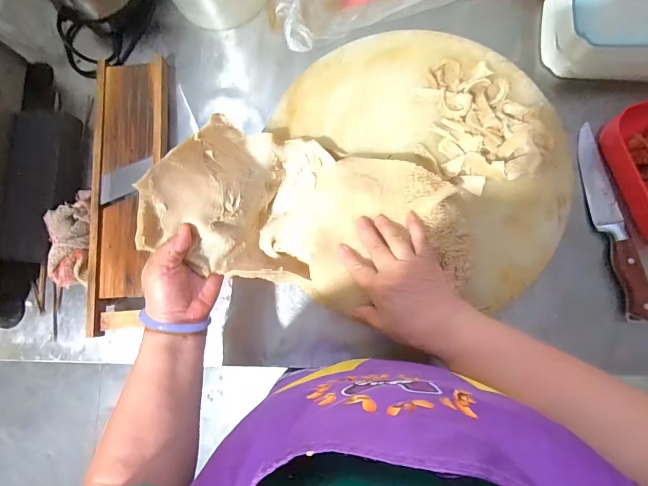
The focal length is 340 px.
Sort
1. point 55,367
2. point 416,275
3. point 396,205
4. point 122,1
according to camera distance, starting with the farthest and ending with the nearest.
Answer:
point 55,367
point 122,1
point 396,205
point 416,275

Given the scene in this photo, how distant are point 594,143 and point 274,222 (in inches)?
17.85

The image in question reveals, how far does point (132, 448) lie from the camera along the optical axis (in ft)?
0.993

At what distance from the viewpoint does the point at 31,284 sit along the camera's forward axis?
0.518 meters

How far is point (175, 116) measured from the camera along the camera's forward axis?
538mm

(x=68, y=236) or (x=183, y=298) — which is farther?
(x=68, y=236)

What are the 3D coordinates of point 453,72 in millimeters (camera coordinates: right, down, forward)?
(179, -234, 472)

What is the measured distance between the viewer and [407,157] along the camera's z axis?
0.456 m

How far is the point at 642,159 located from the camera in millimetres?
439

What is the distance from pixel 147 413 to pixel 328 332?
24.0 centimetres

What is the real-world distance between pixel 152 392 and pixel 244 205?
0.212 meters

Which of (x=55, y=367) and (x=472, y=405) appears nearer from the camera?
(x=472, y=405)

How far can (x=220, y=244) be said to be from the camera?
0.389 m

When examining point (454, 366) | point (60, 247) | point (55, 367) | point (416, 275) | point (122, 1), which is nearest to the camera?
point (454, 366)

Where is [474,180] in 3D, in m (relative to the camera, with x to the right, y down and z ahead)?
(0.194, -0.080, 0.442)

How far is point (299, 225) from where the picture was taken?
1.408 ft

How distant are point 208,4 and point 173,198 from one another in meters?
0.359

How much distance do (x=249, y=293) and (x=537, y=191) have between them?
41.1cm

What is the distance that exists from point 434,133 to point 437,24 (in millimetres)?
209

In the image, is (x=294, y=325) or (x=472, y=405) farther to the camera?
(x=294, y=325)

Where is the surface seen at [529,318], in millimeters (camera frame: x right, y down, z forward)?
(255, 94, 425)

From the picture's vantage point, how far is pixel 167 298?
0.341 metres

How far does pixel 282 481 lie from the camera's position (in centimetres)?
16.6
